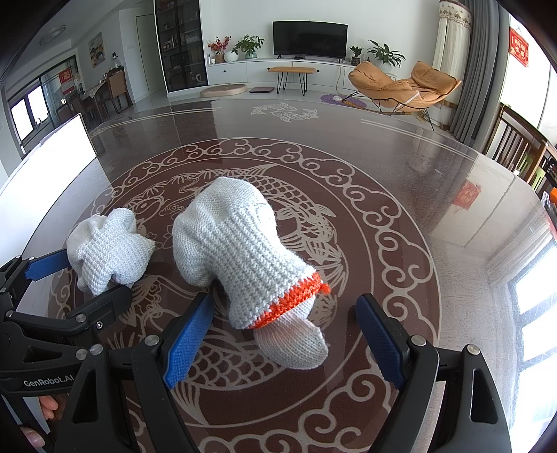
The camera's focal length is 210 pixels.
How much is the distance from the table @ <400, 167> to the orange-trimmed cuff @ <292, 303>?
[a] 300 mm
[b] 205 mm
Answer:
b
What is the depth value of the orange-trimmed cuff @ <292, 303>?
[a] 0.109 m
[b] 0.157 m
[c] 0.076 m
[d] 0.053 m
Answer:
c
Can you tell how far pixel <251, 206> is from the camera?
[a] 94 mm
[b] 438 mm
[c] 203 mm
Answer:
a
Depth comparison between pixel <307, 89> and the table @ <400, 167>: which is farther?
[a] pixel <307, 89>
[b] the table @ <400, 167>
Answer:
a
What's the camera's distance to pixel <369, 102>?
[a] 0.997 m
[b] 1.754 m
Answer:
b
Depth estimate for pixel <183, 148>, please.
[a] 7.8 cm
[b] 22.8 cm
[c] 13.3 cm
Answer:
b
